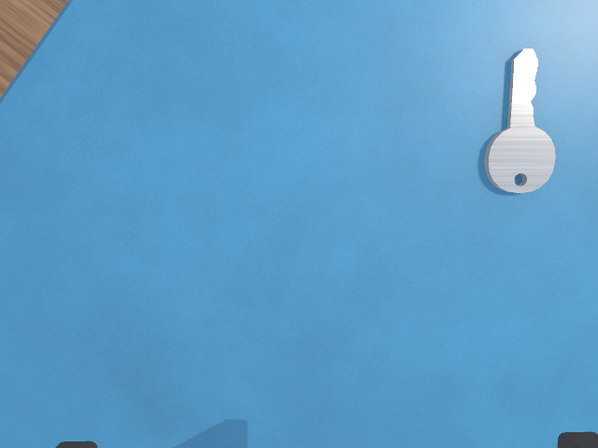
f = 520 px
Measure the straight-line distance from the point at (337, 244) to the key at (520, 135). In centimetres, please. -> 6.5 cm
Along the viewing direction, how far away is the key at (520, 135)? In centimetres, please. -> 16.6 cm
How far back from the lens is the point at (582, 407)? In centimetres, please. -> 18.4 cm
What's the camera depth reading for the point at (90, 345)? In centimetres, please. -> 16.8 cm
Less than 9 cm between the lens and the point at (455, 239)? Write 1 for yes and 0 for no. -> 0
